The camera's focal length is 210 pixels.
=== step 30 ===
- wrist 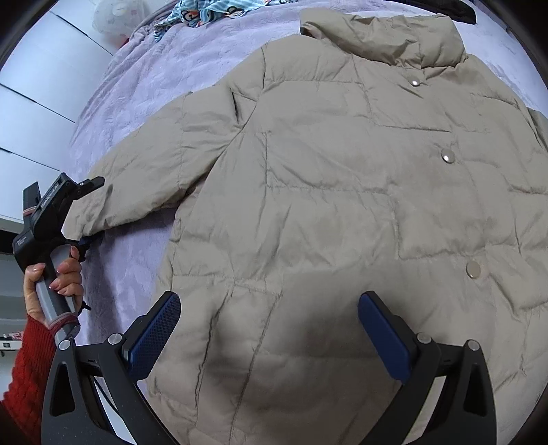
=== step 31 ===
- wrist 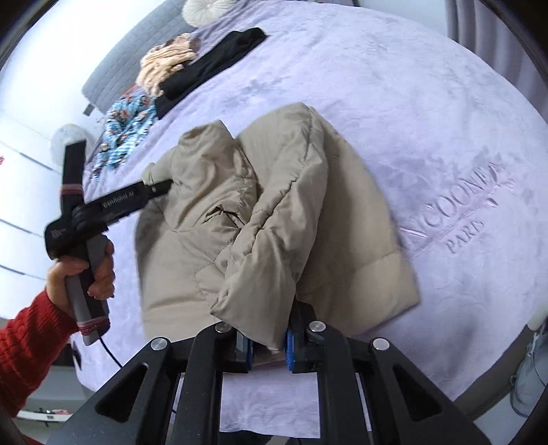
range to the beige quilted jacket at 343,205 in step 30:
0.146 metres.
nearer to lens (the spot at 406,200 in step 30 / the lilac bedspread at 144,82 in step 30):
The spot at 406,200 in step 30.
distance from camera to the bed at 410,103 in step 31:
0.225 metres.
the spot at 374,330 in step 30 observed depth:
0.084 metres.
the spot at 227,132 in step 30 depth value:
0.180 metres.
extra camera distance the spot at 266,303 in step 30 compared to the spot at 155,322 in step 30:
0.062 metres.
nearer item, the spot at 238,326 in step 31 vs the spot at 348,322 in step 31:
The spot at 238,326 in step 31.
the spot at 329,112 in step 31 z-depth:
0.287 metres.
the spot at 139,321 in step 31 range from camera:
0.369 metres.
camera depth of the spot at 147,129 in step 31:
0.641 metres.
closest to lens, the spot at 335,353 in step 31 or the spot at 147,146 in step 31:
The spot at 335,353 in step 31.
